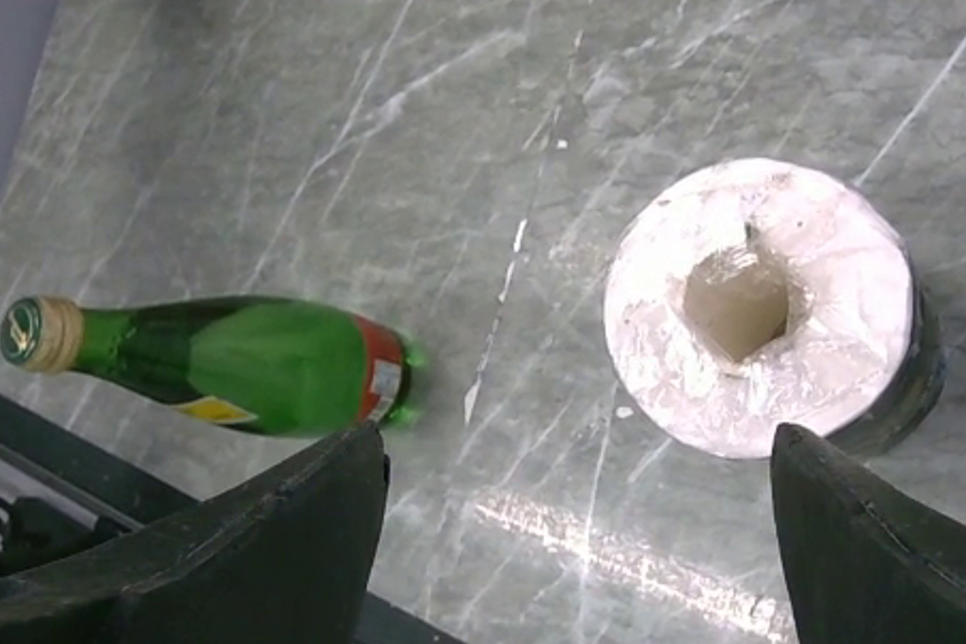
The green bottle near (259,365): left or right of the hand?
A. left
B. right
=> A
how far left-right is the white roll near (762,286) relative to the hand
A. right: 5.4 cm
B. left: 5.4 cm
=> A
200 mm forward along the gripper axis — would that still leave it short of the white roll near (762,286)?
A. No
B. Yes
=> A
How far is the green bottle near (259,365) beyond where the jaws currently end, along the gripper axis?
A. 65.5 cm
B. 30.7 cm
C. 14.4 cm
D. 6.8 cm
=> C
